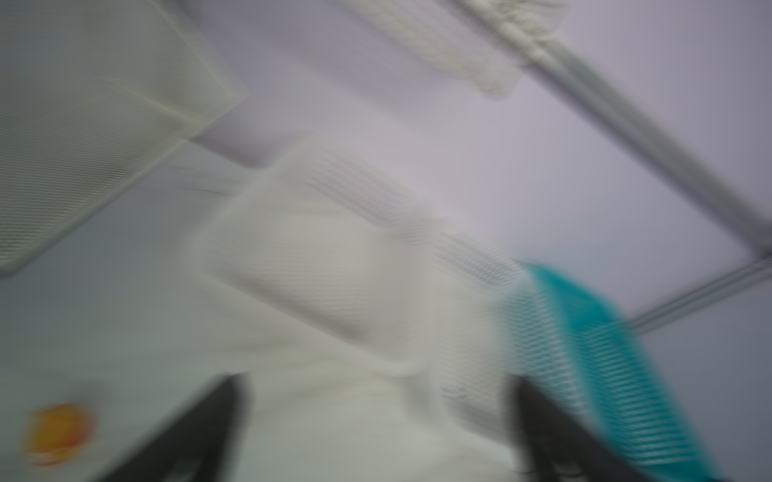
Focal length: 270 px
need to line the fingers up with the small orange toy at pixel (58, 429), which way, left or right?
left
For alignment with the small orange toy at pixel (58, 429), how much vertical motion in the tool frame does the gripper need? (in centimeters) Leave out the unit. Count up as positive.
-11.4
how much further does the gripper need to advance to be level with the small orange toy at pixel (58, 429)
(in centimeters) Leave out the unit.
5.7
